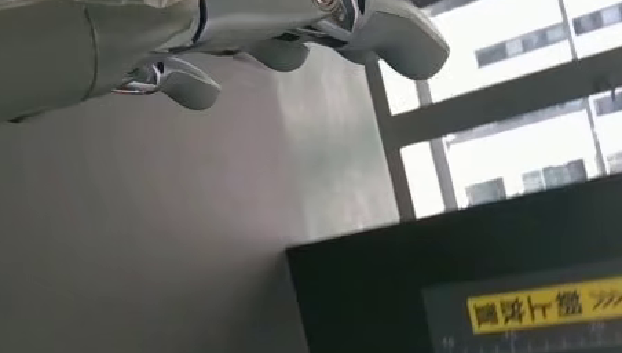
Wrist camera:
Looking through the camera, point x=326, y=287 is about 421 millimetres away.
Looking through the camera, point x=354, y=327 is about 409 millimetres away.
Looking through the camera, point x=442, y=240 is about 385 millimetres away.
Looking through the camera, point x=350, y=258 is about 414 millimetres away.
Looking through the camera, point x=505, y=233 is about 368 millimetres away.
